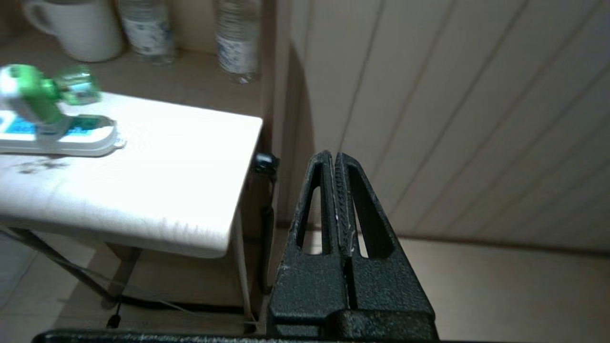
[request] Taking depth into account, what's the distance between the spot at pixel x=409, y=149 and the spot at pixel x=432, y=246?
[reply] ~58.1 centimeters
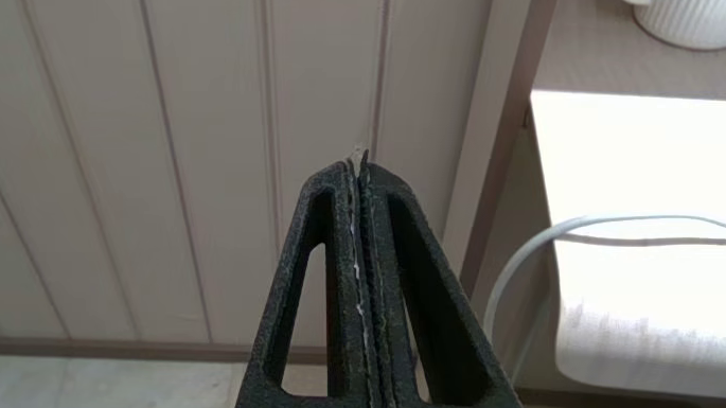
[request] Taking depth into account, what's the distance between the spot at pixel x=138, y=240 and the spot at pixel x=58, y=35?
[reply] ~32.3 centimeters
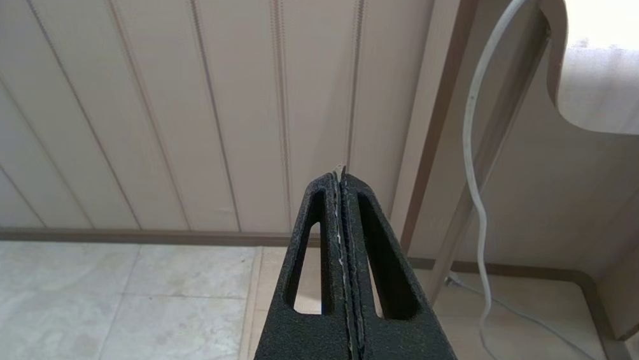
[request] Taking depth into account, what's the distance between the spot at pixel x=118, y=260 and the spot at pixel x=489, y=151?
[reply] ~84.3 centimeters
